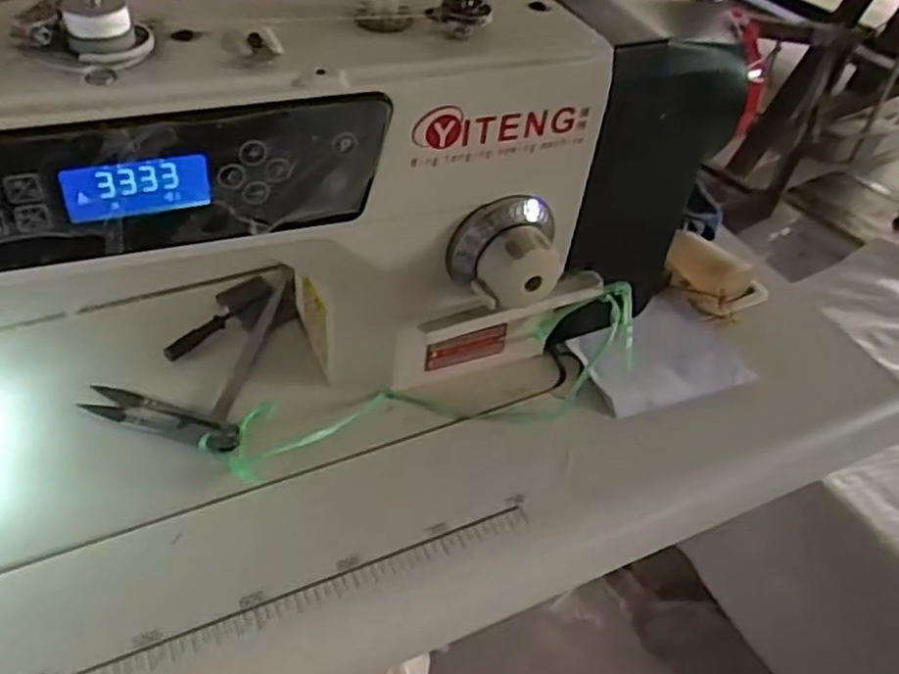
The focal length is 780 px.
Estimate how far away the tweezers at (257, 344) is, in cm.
50.7
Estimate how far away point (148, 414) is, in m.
0.451
